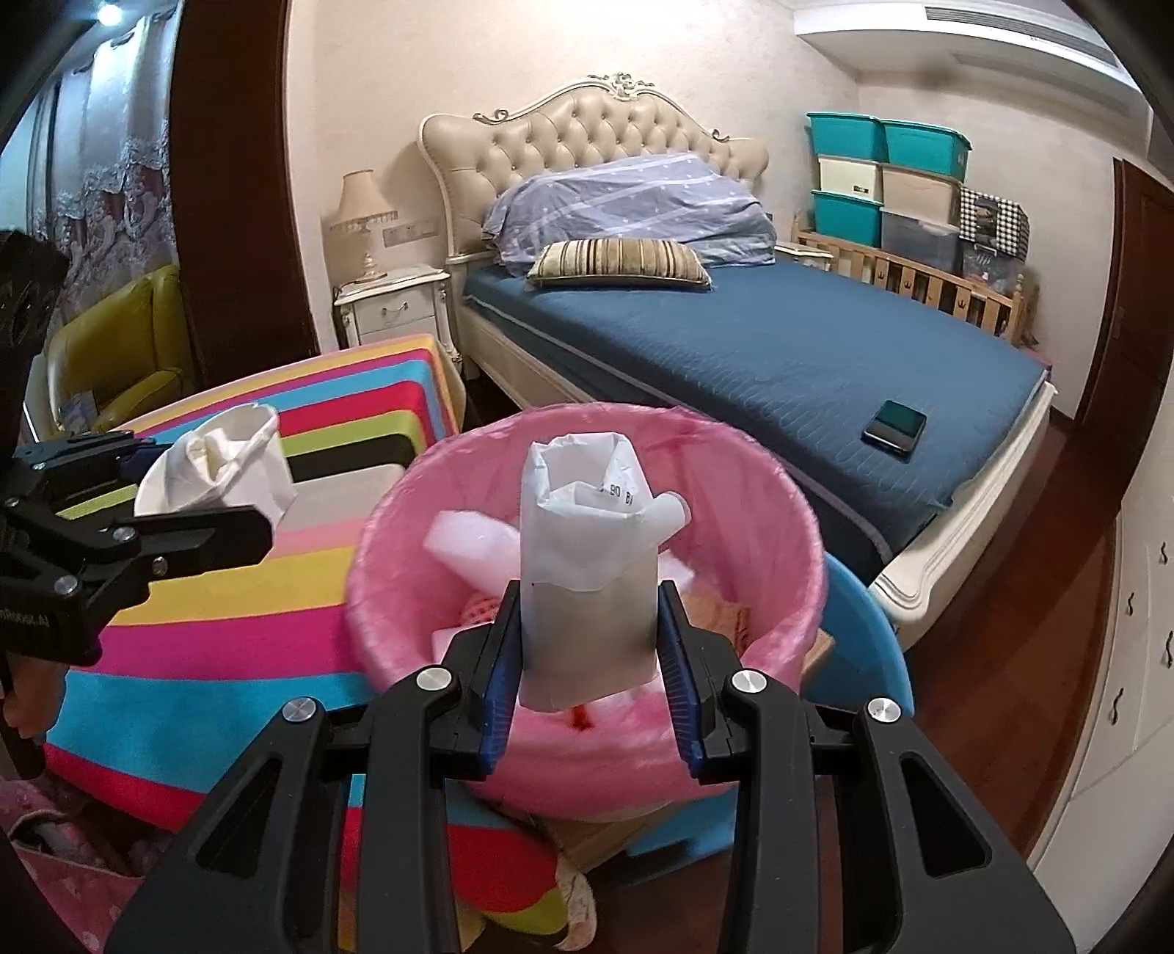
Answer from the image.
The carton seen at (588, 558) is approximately 0.029 m in width.
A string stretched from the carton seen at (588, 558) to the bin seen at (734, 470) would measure 0.199 m.
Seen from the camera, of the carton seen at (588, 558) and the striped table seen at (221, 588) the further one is the striped table.
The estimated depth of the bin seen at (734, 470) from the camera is 0.262 m.
